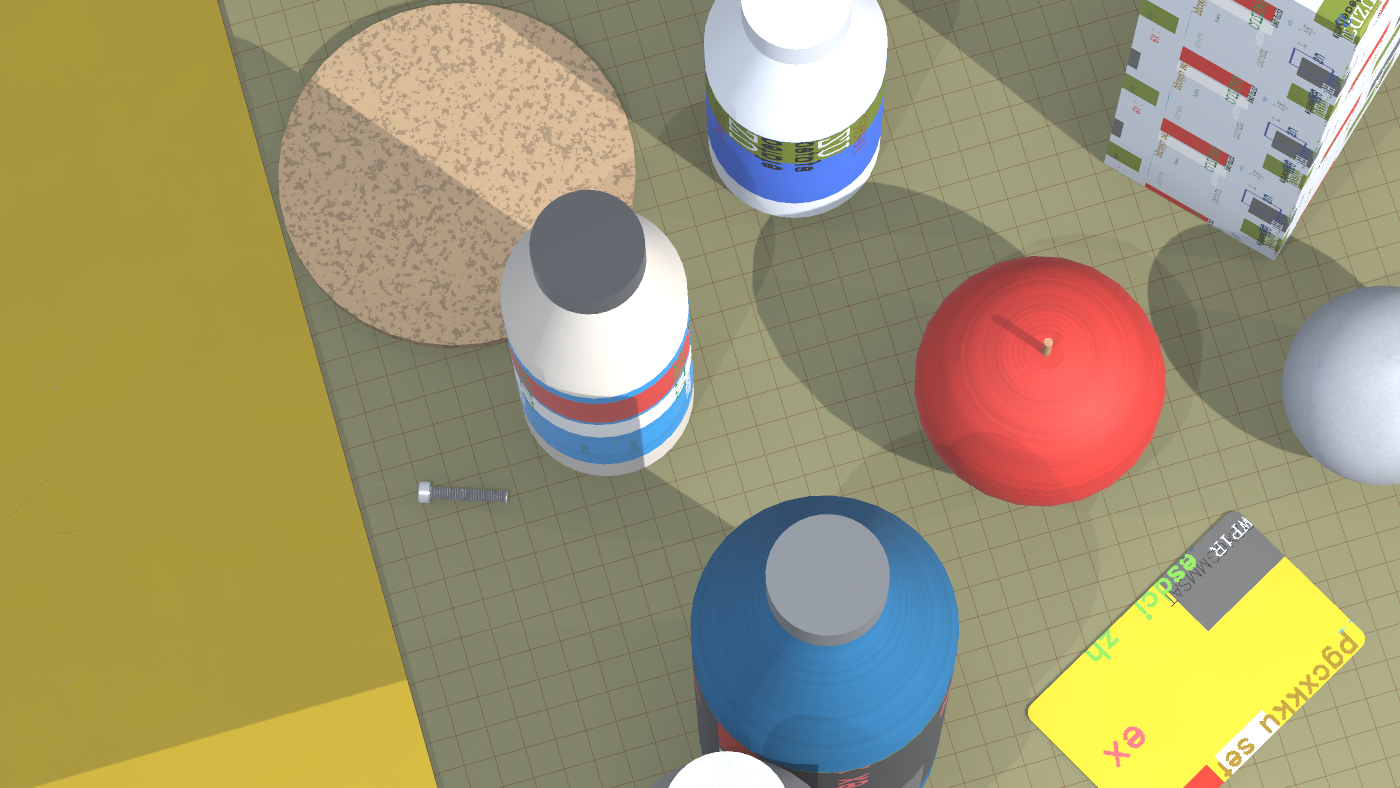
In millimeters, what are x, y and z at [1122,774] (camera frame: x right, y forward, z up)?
(120, 1301, -108)

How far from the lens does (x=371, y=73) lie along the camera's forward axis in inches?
53.26

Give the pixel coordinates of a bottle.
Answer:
(599,334)

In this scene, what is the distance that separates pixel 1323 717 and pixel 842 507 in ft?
0.685

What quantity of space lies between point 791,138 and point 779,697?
193mm

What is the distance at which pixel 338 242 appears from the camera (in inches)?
52.76

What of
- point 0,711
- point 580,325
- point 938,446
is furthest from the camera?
point 0,711

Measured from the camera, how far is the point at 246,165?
2.046 m

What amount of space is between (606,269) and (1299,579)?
0.824ft

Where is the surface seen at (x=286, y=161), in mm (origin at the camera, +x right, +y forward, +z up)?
(-121, 1346, 68)

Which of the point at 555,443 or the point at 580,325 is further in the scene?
the point at 555,443

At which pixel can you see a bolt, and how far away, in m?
(459, 494), 1.320 m

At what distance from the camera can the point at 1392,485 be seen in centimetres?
132.1

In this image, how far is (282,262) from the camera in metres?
2.035

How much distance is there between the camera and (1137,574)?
131.6cm

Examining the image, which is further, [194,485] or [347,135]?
[194,485]

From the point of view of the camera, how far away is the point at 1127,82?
1.271m

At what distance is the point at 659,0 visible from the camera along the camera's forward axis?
136.1cm

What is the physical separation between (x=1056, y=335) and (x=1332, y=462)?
90 millimetres
